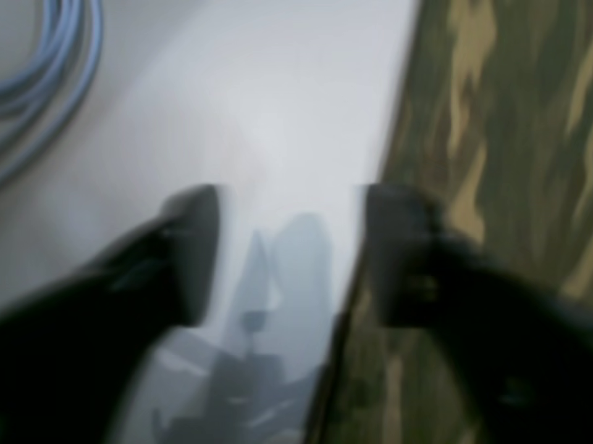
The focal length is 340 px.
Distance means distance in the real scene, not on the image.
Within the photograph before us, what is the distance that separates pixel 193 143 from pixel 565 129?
0.173m

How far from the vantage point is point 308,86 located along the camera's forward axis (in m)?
0.163

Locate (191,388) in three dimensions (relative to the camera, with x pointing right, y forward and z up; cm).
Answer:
(-4.9, 15.5, -7.8)

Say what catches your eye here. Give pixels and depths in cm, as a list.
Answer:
- t-shirt (545, 154): 15.0 cm

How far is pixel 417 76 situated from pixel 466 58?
2.5cm

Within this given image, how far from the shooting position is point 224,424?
152mm

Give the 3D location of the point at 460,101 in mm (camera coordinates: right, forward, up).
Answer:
(76, 156, 56)

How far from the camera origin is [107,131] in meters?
0.171

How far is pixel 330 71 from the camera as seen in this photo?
0.163 m

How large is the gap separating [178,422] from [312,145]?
0.473ft

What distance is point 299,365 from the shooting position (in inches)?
5.99

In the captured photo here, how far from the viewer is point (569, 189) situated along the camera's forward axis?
14.8 cm

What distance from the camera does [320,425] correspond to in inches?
5.83

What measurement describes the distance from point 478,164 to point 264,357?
0.132 m

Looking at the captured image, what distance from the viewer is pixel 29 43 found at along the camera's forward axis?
179 millimetres
